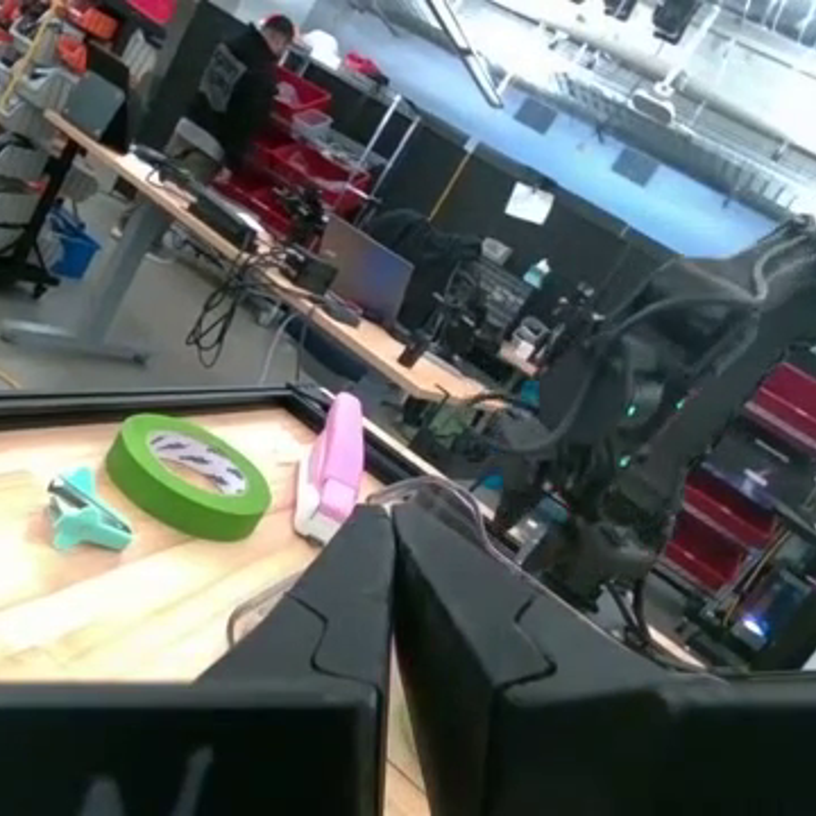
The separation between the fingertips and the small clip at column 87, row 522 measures 337 millimeters.
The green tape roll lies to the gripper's left.
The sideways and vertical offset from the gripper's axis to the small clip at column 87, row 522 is 146 millimeters to the left and 142 millimeters down.
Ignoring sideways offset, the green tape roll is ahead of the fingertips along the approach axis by 344 millimeters.
